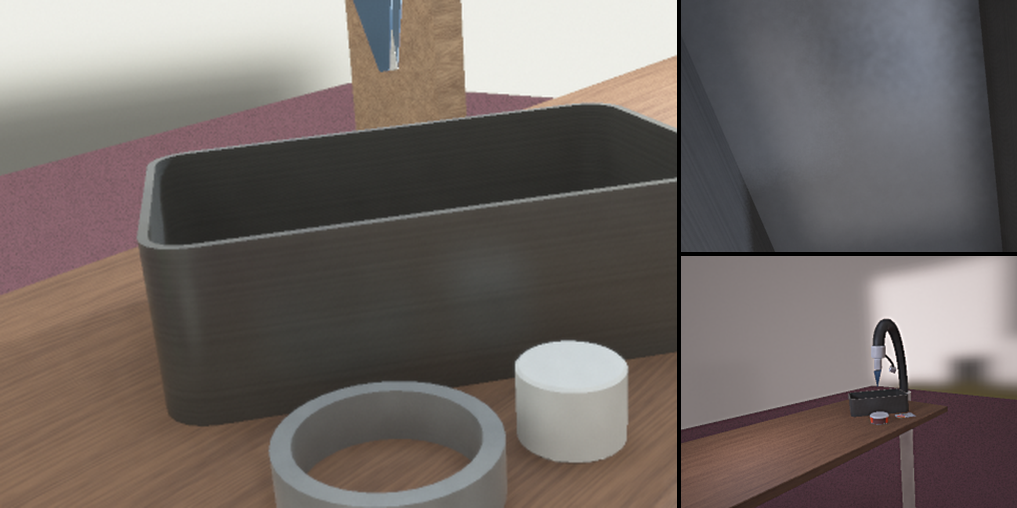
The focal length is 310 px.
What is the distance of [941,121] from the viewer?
20.7 centimetres

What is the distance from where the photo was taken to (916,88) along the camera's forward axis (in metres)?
0.202

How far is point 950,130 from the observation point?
8.21 inches

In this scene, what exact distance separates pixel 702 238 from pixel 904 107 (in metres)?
0.149

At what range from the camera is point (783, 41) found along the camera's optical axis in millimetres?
200

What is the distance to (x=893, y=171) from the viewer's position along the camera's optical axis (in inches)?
8.77

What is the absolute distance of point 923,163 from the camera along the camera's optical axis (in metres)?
0.219

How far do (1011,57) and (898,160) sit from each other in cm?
10.0

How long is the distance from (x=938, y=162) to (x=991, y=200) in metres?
0.049

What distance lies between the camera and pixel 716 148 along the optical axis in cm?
21.3

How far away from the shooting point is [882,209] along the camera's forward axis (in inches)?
9.24

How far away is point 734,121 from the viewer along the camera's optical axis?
22.2 cm

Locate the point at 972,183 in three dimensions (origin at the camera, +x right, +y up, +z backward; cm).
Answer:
(8.7, -4.1, -22.0)

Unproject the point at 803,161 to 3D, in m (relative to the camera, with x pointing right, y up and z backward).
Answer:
(-0.034, -0.026, -0.228)

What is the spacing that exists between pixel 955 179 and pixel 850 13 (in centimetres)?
13.2

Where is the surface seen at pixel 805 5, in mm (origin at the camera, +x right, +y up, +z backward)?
(-26, 72, -192)
